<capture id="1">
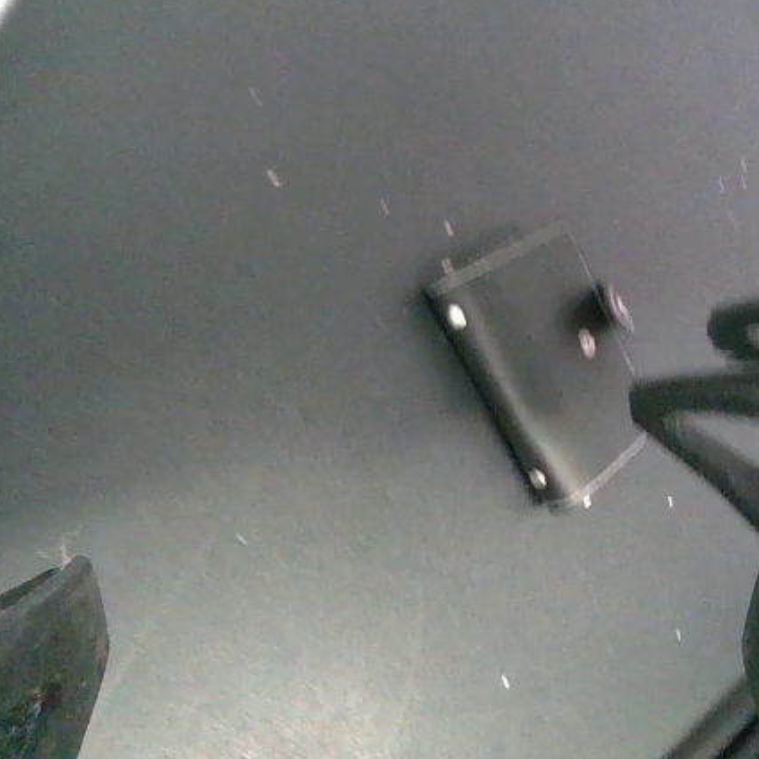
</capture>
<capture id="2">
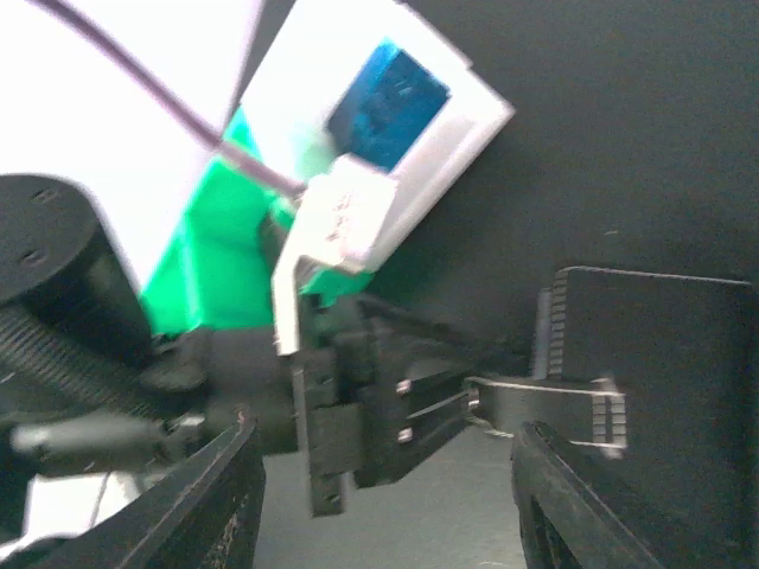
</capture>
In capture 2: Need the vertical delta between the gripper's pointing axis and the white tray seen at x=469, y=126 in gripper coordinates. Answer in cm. The up/down offset of the white tray seen at x=469, y=126 from the tool axis, in the gripper's own frame, is 4.1 cm up.
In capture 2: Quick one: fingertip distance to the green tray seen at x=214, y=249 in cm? Distance from the fingertips to the green tray seen at x=214, y=249: 33.9 cm.
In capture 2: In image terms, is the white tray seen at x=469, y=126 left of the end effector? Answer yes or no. No
